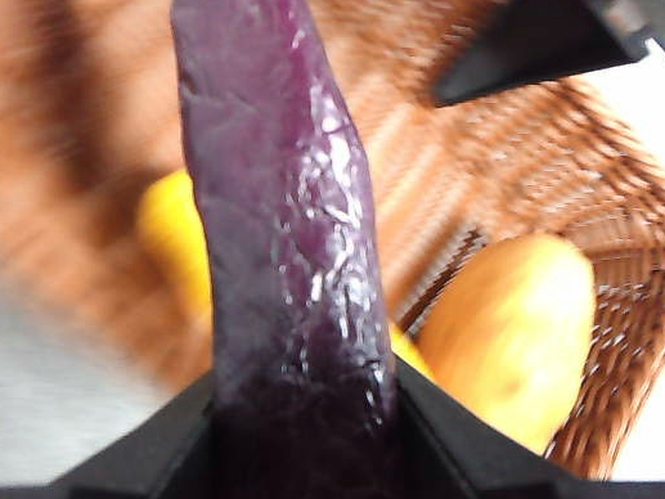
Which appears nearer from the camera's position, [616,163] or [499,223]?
[616,163]

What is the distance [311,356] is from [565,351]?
197mm

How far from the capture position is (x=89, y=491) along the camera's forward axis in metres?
0.06

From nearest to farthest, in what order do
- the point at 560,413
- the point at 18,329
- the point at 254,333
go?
1. the point at 254,333
2. the point at 560,413
3. the point at 18,329

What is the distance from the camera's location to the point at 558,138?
29.9 cm

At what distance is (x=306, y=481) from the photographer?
0.10 meters

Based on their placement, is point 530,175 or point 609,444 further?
point 530,175

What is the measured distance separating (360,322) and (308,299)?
0.033ft

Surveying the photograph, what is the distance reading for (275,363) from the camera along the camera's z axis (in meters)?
0.10

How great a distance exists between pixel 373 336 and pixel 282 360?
16 mm

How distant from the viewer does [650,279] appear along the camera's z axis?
0.30 metres

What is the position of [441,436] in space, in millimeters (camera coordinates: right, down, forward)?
(17, 29, 92)

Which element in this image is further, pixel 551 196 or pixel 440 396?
pixel 551 196

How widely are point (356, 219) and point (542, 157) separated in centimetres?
22.9

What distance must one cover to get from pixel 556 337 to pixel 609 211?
3.42 inches

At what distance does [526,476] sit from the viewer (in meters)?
0.08

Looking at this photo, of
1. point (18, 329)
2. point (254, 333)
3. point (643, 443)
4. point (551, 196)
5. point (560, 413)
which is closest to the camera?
point (254, 333)

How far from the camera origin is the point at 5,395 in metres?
0.28

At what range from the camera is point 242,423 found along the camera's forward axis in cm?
10.0

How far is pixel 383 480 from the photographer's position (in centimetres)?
9.9

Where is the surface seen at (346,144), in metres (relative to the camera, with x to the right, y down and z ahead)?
(0.003, -0.019, 0.105)

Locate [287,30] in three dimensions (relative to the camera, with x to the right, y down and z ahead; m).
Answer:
(-0.008, -0.040, 0.106)
